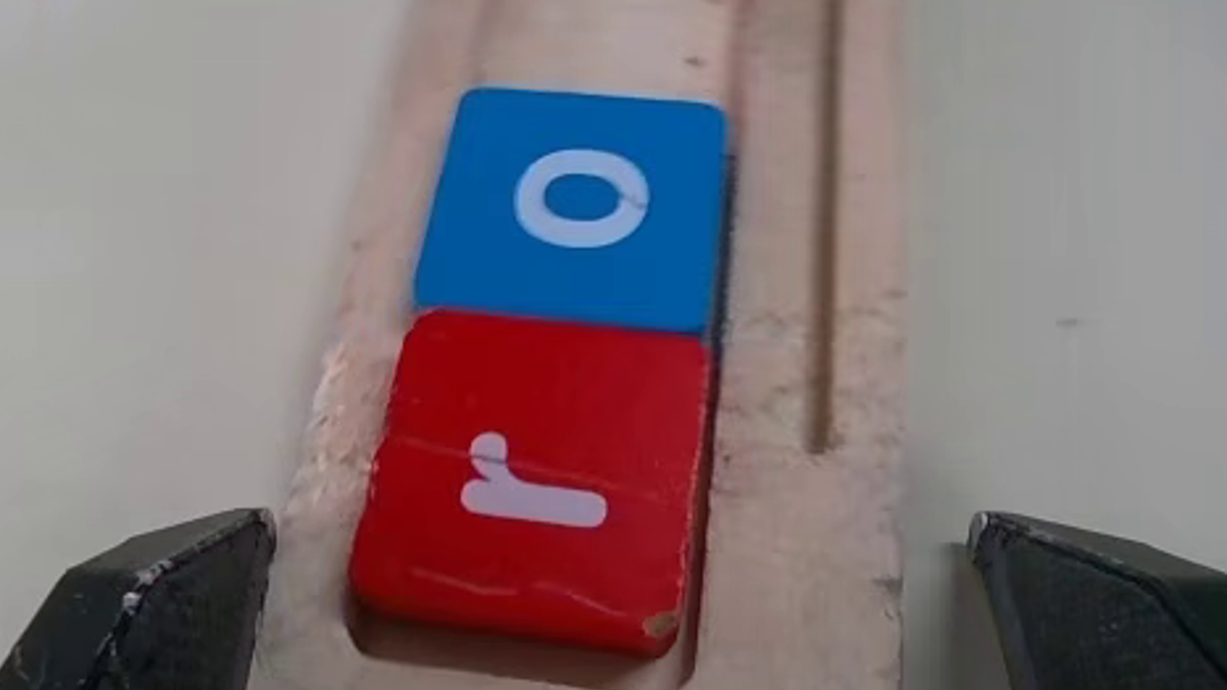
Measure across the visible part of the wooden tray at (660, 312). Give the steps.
Actual size ≈ 5.9 cm
Endpoints: (338, 310), (901, 315)
Apparent size = √((901 − 338)² + (315 − 310)²) = 563 px
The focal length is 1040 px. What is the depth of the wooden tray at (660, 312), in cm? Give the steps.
Depth = focal length × actual size ÷ apparent size = 1040 × 5.9 ÷ 563 = 10.9 cm
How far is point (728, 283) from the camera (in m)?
0.109
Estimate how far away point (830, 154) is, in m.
0.116
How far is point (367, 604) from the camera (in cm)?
9.6
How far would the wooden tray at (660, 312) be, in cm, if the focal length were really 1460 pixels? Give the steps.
Depth = focal length × actual size ÷ apparent size = 1460 × 5.9 ÷ 563 = 15.3 cm
